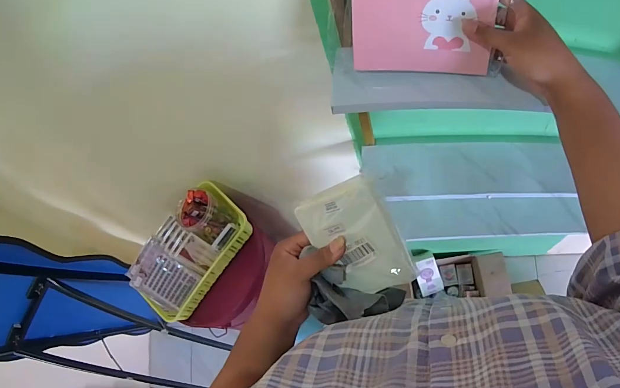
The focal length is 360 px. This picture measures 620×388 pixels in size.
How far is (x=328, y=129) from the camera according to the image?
2.073 feet

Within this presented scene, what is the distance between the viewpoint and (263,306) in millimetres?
387

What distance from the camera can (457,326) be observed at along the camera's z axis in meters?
0.24

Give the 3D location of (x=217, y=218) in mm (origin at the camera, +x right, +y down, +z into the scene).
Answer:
(-199, 46, 763)

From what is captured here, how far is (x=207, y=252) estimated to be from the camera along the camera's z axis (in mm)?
766

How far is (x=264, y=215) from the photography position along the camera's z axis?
82.1 centimetres

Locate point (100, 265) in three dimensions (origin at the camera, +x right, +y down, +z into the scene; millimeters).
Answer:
(-616, 165, 903)

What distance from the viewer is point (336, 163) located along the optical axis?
2.268ft

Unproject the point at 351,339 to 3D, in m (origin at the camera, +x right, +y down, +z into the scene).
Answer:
(0.030, 0.113, 0.266)

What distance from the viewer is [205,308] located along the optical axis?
75.2 centimetres

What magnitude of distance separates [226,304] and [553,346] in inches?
26.03

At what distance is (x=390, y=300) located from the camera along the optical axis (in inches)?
15.93

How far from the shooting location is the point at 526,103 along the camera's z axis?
1.101ft
